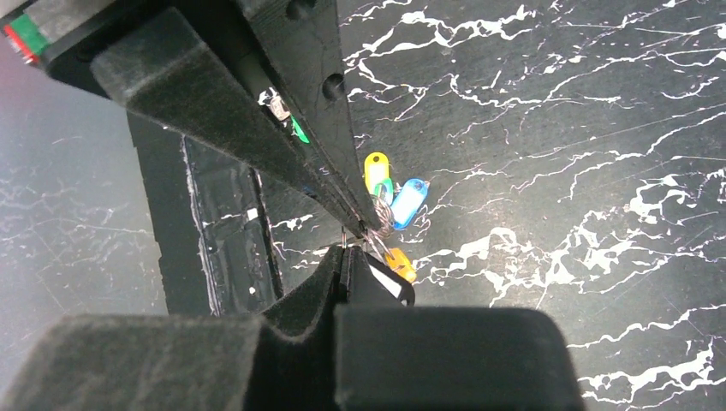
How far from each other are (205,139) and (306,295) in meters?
0.05

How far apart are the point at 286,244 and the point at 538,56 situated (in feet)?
0.93

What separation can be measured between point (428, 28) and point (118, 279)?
40.4 cm

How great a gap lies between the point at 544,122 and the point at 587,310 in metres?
0.16

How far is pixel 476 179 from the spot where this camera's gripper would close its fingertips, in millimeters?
208

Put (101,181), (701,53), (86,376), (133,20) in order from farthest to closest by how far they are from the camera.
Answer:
(101,181), (701,53), (133,20), (86,376)

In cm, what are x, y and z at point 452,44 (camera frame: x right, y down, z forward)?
(8.1, -15.0, 33.5)

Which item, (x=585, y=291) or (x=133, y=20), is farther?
(x=585, y=291)

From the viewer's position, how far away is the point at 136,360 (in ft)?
0.10

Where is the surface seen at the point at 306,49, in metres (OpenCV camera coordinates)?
(-0.015, -0.041, 0.094)

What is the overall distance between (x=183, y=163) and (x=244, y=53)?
1.061ft

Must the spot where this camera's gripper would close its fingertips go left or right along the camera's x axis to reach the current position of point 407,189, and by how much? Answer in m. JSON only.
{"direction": "right", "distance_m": 0.046}

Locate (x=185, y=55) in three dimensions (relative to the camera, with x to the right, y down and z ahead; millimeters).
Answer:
(-35, -30, 72)

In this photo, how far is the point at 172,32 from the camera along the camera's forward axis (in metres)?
0.07

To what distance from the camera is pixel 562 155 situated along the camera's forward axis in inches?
12.23

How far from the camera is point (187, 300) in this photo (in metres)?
0.37

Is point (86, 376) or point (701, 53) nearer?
point (86, 376)

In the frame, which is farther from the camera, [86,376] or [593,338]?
[593,338]

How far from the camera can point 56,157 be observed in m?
0.42

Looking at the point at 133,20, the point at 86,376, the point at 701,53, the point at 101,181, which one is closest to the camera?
the point at 86,376

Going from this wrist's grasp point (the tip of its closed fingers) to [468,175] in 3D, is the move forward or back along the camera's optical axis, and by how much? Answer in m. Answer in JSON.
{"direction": "forward", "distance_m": 0.176}

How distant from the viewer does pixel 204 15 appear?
0.272ft

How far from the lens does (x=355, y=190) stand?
146mm

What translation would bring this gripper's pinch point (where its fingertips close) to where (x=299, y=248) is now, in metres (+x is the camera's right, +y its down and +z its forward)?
(-0.053, 0.020, 0.203)

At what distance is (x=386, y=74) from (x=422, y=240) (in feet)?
0.52

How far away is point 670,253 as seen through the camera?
290 millimetres

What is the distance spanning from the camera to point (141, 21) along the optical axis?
0.235ft
